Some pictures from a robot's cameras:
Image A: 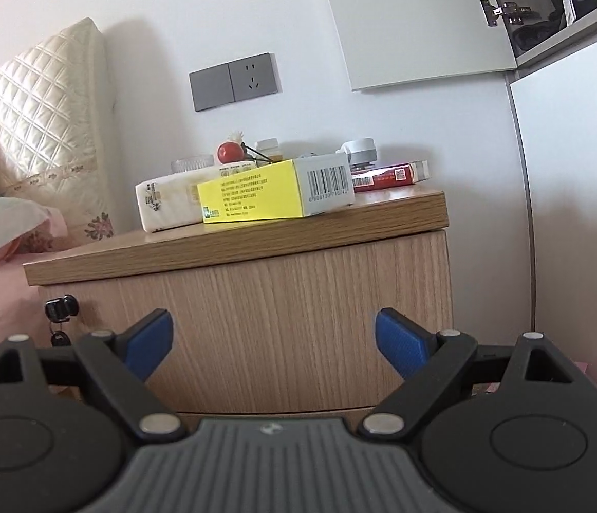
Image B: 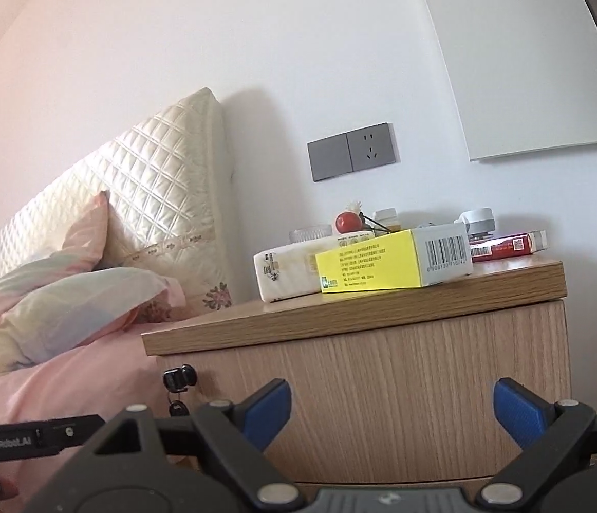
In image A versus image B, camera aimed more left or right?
right
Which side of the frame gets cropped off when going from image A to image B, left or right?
right
